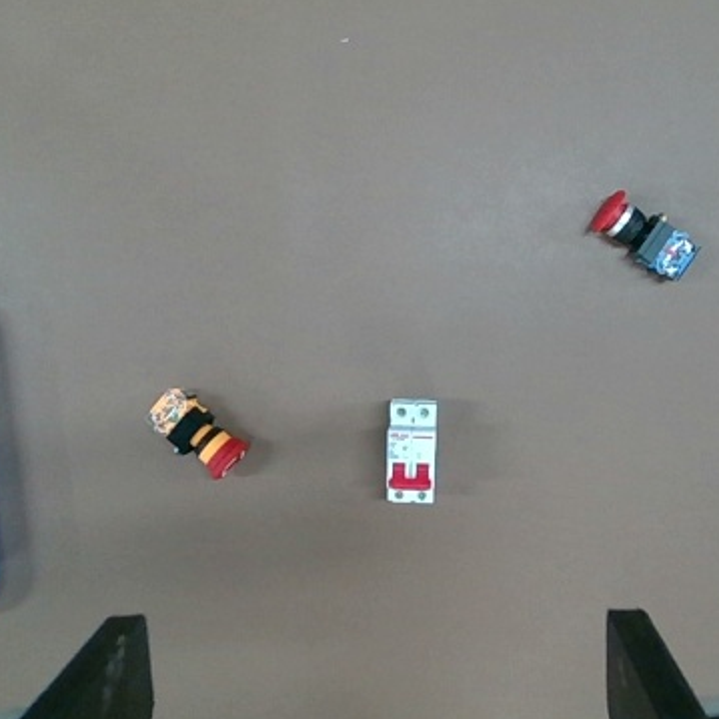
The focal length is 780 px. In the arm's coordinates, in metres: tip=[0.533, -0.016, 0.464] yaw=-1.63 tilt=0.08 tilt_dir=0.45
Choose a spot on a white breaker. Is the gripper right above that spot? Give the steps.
White breaker: pixel (413, 419)
Going straight down, the gripper lands at: (432, 389)
Gap right in the image ~ -0.013 m
Gap up in the image ~ -0.017 m
Image right, in the arm's axes = (cos(yaw), sin(yaw)) = (cos(-1.63), sin(-1.63)) = (-0.059, -0.998)
Image up, in the arm's axes = (-sin(yaw), cos(yaw)) = (0.998, -0.059)
Move = gap right * image right + gap up * image up = -0.013 * (-0.059, -0.998) + (-0.017) * (0.998, -0.059) = (-0.016, 0.014) m
New position = tip + move = (0.533, -0.016) + (-0.016, 0.014) = (0.517, -0.002) m
Distance to move = sqrt((-0.016)**2 + 0.014**2) = 0.021 m
Lined up (within 0.02 m)? 0.021 >= 0.02, so no
